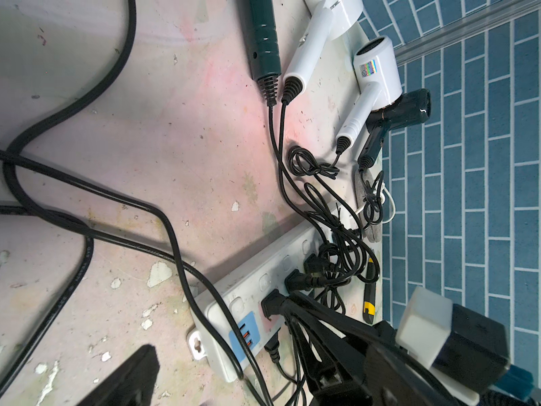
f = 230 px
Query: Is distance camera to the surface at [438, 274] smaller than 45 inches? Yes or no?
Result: Yes
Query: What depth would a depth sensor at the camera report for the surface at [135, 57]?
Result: 7.0 inches
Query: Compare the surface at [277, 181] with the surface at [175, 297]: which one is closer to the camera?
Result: The surface at [175, 297]
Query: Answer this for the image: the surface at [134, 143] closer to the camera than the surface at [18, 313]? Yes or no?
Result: No
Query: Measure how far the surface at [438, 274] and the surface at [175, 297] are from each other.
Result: 27.0 inches
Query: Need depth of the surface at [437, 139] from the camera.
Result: 24.6 inches
